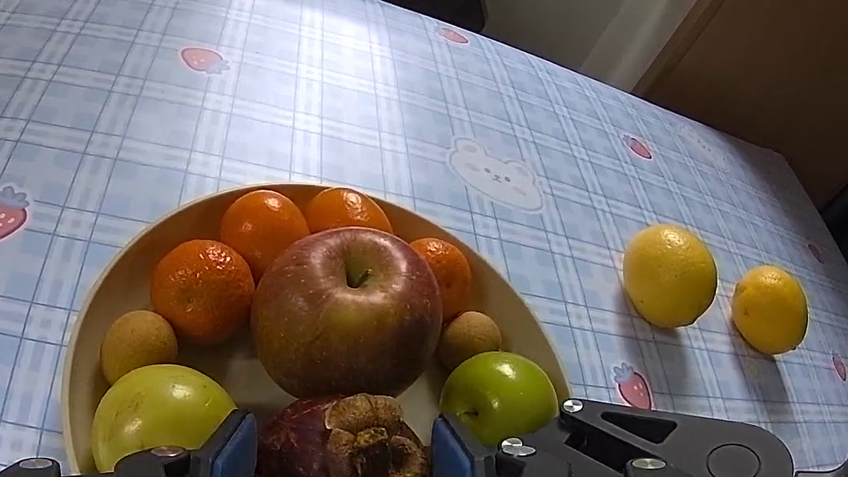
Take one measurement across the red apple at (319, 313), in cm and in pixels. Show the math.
Actual size ~ 6.3 cm
Edge pixels: (251, 316), (443, 308)
Size in pixels = sqrt((443 - 251)**2 + (316 - 308)**2) = 192 px
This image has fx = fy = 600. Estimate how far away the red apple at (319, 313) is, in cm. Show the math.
Distance from the camera = focal length * actual size / size in pixels = 600 * 6.3 / 192 = 19.7 cm
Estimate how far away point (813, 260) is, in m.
0.477
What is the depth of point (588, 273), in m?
0.330
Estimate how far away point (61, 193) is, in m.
0.245
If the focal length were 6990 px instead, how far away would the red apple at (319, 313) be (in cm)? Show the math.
Distance from the camera = focal length * actual size / size in pixels = 6990 * 6.3 / 192 = 229.4 cm
